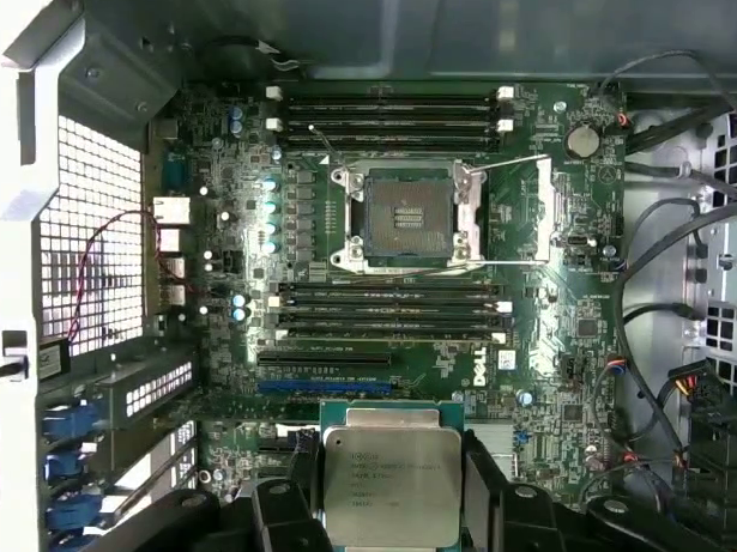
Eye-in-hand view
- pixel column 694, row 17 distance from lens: 0.233 m
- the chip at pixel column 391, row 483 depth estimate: 0.142 m
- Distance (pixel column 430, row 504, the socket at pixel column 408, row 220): 0.205 m
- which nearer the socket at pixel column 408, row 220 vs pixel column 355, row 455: Pixel column 355, row 455
